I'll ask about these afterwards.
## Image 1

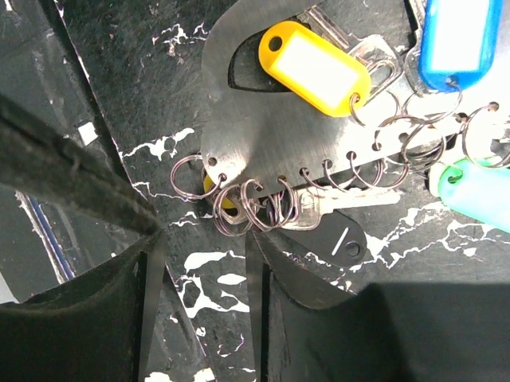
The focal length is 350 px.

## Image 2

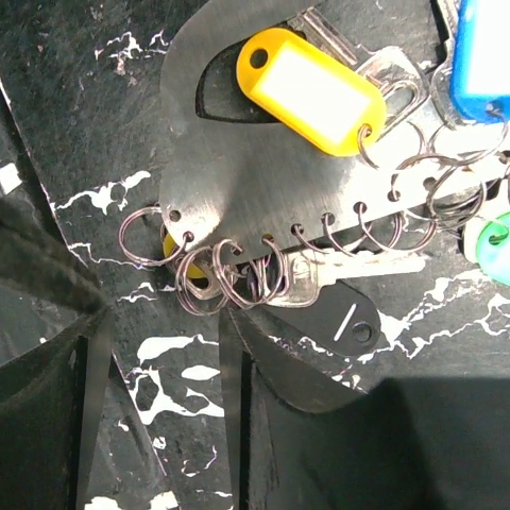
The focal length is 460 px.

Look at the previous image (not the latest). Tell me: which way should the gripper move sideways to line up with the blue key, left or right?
right

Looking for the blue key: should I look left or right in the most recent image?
right

